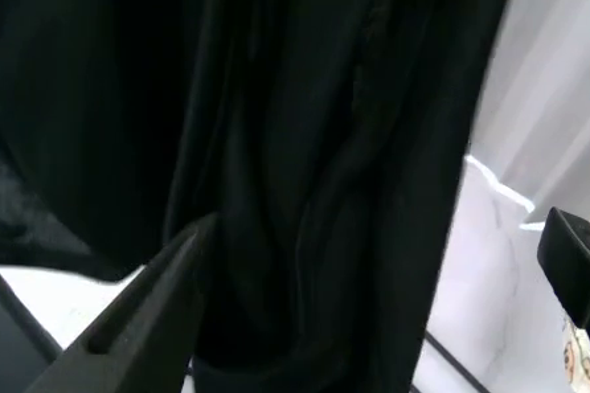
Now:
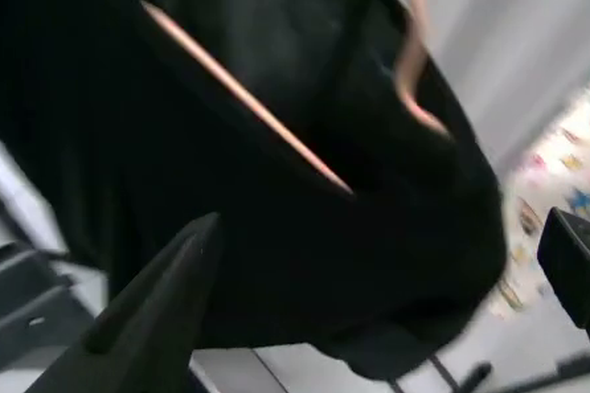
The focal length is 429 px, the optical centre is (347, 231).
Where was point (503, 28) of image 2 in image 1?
[527, 67]
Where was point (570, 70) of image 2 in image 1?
out of view
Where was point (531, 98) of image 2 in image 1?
[567, 130]
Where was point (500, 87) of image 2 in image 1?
[533, 124]
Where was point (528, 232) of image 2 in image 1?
out of view
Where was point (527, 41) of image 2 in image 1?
[554, 76]
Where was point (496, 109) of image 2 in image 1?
[532, 145]
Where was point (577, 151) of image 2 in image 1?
out of view
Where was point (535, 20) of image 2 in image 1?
[559, 55]
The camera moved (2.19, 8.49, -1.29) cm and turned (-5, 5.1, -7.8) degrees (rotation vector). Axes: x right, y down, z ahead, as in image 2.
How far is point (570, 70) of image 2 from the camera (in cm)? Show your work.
Same point in image 1: out of view, so can't triangulate
Estimated depth ≈ 122.6 cm
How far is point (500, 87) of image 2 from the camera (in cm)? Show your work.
Same point in image 1: (533, 124)
Lens distortion: small
Corrected for the turn = (533, 124) rotated by (5, -5.1, 7.8) degrees = (508, 112)
Disparity in y = 112 - 87 = 25 px
Pixels from centre = 112 - 231 = -119 px
Depth = (focal length · move down - pixels from centre · move ahead) / disparity = (429 · 8.49 - (-119) · (-1.29)) / 25 = (3642.21 - 153.51) / 25 = 3488.7 / 25 = 139.5 cm
